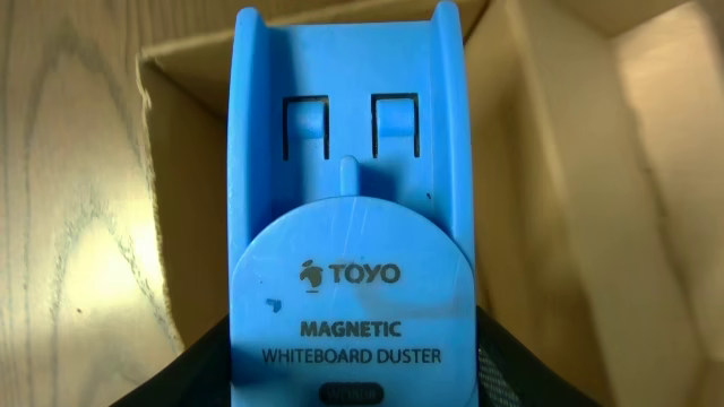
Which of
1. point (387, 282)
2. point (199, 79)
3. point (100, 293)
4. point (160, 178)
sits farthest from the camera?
point (100, 293)

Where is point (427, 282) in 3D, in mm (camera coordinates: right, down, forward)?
(13, 16, 71)

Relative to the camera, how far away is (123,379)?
0.721 feet

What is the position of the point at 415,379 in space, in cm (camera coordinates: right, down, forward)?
(1.1, 3.4, 7.1)

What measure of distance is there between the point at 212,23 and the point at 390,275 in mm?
233

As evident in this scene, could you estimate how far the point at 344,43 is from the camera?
3.54 inches

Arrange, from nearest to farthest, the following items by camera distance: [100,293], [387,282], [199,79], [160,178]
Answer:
[387,282]
[160,178]
[199,79]
[100,293]

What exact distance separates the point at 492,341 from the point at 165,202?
0.378ft

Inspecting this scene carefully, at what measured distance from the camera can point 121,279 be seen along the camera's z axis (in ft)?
0.74

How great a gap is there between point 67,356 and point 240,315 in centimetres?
22.6

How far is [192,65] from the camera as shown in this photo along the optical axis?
0.462ft

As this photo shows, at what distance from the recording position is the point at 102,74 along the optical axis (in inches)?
9.22

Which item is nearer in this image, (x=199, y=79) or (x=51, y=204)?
(x=199, y=79)

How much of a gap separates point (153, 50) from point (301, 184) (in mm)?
90

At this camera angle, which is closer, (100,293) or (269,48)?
(269,48)

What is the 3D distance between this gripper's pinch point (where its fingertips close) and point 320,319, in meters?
0.03

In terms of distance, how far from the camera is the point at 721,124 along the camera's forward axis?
19.4 cm

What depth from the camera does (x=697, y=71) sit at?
19.7cm

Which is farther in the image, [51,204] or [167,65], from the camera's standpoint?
[51,204]

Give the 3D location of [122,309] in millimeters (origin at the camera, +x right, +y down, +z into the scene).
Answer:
(-145, 66, 223)

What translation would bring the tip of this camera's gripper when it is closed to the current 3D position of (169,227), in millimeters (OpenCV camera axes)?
(-68, -26, 36)

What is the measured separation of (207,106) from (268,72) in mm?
101

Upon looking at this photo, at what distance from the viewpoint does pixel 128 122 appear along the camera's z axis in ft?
0.76

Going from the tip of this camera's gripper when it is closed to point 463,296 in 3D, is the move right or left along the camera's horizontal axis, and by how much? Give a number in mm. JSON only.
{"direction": "right", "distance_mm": 20}

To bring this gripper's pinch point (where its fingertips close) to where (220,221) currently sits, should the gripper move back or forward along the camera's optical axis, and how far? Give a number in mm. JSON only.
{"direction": "forward", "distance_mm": 69}

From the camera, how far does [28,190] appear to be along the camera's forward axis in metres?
0.23
